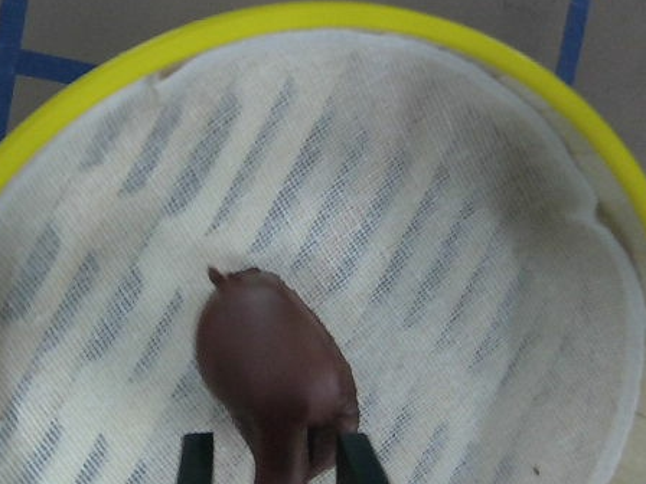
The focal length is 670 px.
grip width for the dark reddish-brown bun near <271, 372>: 0.036 meters
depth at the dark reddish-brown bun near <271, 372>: 0.169 meters
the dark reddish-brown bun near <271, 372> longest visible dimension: 0.060 meters
